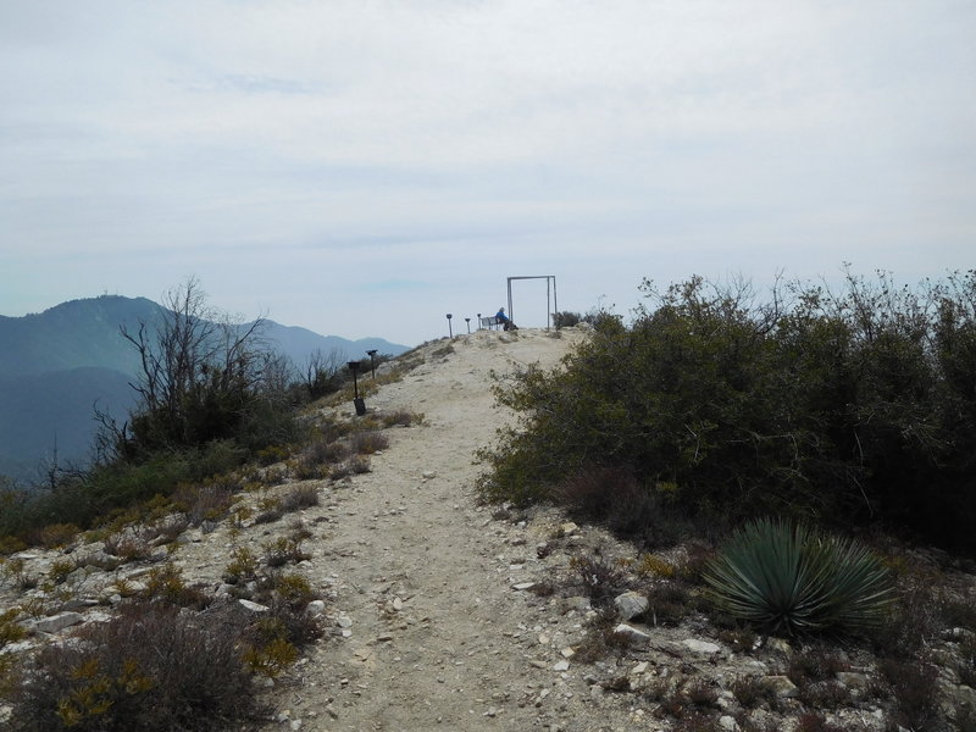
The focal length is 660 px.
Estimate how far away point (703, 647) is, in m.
5.020
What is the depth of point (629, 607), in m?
5.543
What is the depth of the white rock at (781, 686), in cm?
451.2
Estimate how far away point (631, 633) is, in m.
5.164
